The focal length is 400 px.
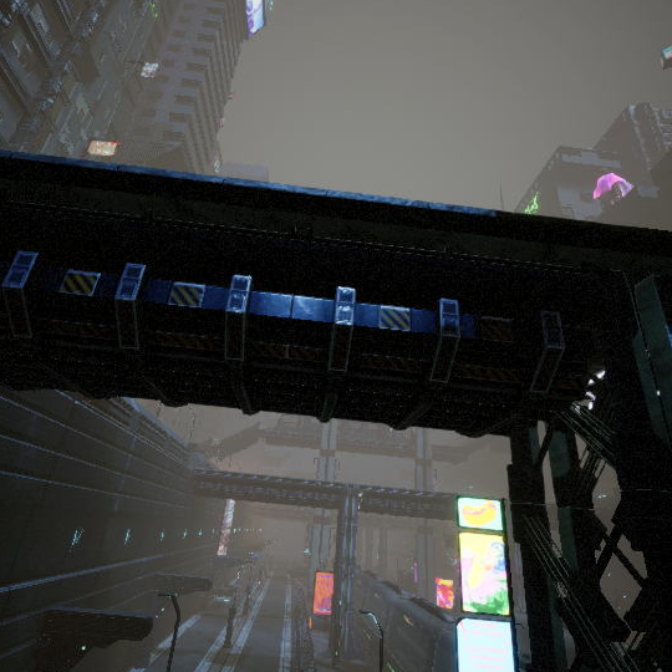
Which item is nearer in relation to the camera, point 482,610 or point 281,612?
point 482,610

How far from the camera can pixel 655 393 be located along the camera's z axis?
197 inches

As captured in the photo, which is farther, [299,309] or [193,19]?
[193,19]

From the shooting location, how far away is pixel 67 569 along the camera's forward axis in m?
14.7

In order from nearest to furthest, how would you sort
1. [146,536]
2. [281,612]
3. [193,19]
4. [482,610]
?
1. [482,610]
2. [146,536]
3. [281,612]
4. [193,19]

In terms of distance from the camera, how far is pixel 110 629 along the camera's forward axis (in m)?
13.2

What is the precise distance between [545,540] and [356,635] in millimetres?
32815

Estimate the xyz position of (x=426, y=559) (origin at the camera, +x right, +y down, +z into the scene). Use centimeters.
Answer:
(1183, 2957, 5122)

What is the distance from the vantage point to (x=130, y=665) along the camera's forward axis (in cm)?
2176

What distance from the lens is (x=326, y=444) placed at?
2231 inches

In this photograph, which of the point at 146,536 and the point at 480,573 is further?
the point at 146,536

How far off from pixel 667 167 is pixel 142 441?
66.0 metres

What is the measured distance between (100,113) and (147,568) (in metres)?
37.5

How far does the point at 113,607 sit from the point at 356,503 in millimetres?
18381

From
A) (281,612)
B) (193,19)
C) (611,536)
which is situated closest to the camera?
(611,536)

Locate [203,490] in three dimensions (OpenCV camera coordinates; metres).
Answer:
(-10.82, 12.65, 31.31)

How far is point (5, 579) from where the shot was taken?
11441 millimetres

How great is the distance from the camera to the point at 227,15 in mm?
57237

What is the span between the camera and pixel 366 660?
101 ft

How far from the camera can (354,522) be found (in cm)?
3119

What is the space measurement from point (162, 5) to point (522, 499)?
65871 millimetres

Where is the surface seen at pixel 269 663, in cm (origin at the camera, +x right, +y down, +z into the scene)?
(-442, 2169, 2488)

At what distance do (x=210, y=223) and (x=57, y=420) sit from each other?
12.1 meters
